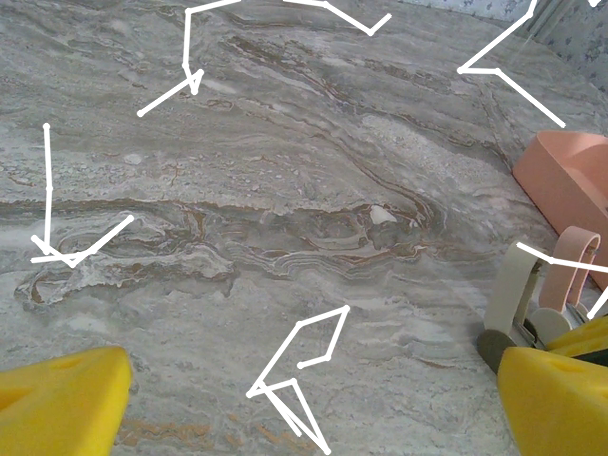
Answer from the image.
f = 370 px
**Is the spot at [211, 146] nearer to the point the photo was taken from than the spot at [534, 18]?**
Yes.

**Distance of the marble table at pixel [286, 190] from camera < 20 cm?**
No.

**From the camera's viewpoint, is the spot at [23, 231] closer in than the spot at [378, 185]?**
Yes.

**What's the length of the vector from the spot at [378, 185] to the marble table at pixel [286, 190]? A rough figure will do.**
8 cm.

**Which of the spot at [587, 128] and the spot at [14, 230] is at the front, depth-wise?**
The spot at [14, 230].

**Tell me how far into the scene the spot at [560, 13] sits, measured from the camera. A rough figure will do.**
73 cm.

